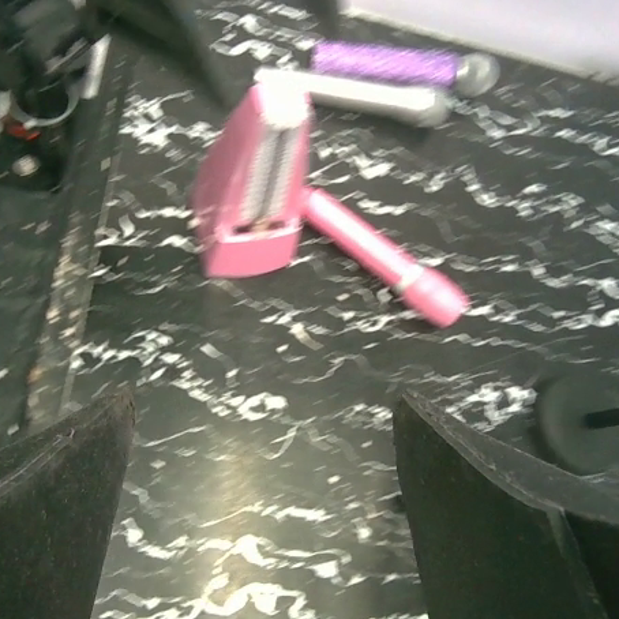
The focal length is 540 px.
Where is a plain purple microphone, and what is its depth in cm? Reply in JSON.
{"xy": [473, 74], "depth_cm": 66.1}
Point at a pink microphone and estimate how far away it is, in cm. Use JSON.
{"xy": [424, 289], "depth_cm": 55.4}
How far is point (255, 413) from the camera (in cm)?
51.5
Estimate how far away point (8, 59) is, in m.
0.44
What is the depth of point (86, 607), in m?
0.11
